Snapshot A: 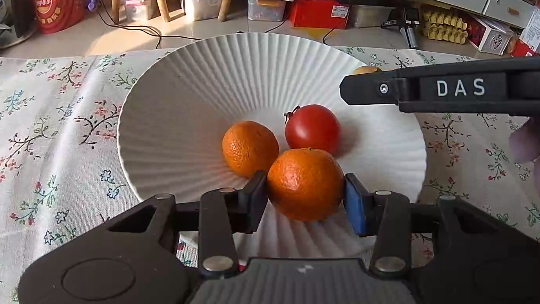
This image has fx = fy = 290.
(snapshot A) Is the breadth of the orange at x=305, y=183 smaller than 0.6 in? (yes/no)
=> no
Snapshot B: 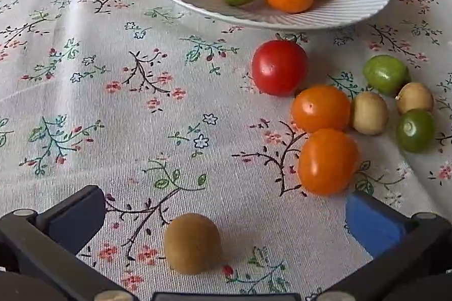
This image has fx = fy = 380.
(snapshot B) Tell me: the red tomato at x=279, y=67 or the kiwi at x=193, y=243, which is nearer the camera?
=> the kiwi
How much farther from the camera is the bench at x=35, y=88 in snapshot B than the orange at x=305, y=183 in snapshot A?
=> 4.7 in
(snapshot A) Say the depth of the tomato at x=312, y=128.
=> ~7.6 in
